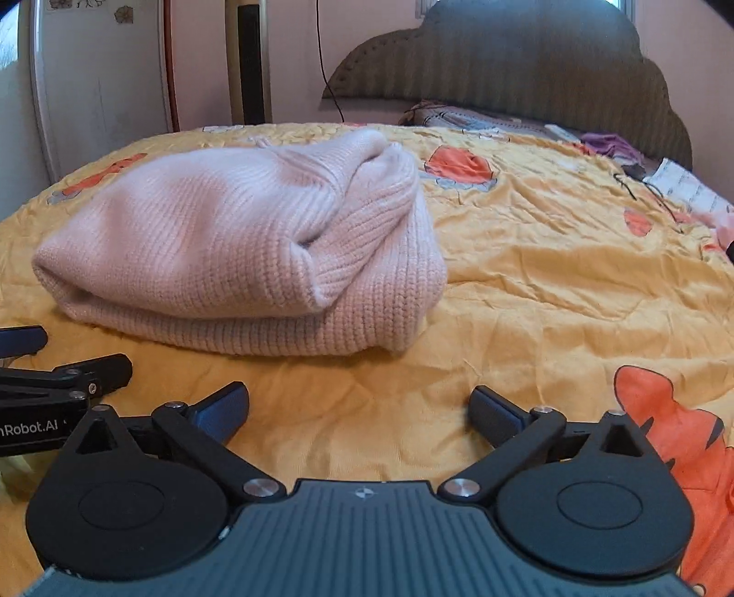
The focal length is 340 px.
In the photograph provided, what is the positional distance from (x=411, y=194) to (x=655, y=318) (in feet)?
0.652

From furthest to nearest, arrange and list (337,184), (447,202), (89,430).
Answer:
(447,202) → (337,184) → (89,430)

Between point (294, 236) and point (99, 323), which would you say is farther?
point (99, 323)

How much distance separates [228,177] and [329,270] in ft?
0.311

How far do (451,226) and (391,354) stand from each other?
153 mm

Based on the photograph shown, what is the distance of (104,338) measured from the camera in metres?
0.161

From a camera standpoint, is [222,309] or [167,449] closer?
[167,449]

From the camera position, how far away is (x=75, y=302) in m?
0.161

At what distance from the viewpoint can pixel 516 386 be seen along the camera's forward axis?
14.7 centimetres

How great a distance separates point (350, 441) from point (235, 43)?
1108 millimetres

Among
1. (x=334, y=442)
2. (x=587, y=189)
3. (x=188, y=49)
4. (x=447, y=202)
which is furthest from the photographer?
(x=188, y=49)

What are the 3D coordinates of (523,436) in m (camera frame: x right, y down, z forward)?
(0.041, 0.033, 0.076)

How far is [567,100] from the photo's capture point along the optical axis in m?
1.138

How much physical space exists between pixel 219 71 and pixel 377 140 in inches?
56.86

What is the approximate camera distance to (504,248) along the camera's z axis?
9.28 inches

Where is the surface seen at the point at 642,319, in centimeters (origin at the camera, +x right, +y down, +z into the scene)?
(19.7, 0.8, 18.0)

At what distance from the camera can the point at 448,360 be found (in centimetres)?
16.0

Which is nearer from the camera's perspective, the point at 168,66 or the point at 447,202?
the point at 447,202

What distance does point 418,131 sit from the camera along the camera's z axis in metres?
0.597

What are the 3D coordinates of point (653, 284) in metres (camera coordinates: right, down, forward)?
(0.252, -0.020, 0.215)

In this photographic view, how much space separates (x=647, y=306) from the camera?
0.640 ft

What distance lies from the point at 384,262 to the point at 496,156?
17.96 inches

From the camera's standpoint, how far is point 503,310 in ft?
0.614
